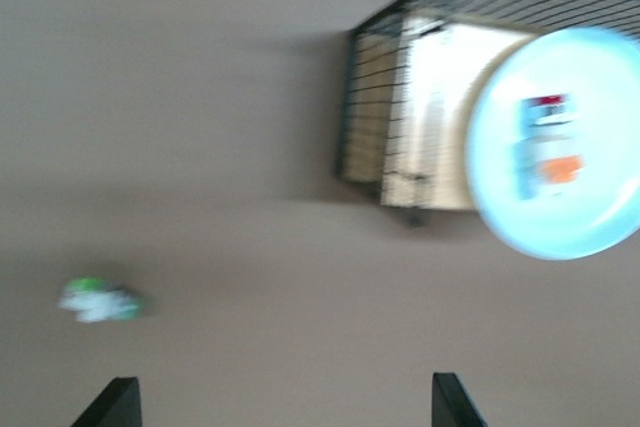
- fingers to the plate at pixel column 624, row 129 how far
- 0.374 m
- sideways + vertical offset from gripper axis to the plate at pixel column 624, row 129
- right: 0.260 m, up: 0.098 m
